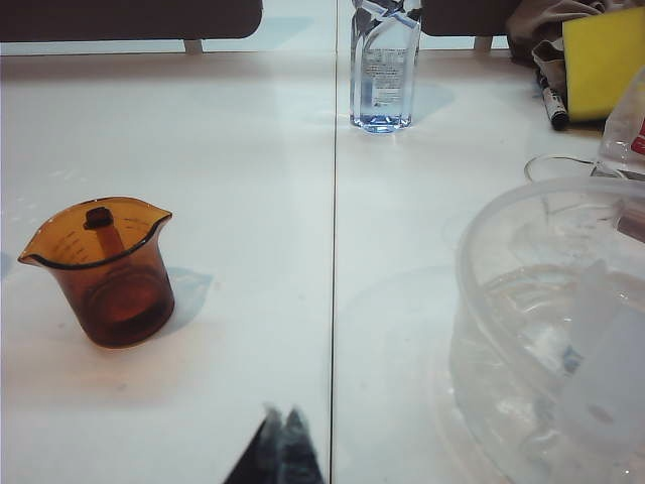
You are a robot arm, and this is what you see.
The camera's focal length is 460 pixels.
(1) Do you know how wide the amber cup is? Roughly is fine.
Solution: 8 cm
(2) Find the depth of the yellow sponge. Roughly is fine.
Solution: 43 cm
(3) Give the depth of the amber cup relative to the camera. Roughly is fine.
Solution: 21 cm
